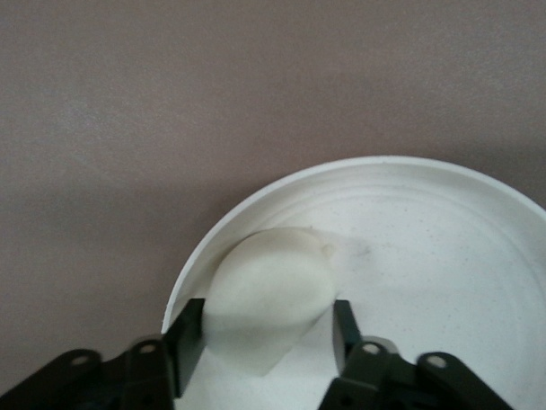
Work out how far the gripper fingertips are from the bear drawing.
No bear drawing visible.
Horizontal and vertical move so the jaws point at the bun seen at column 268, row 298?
0.1 inches right / 1.0 inches up.
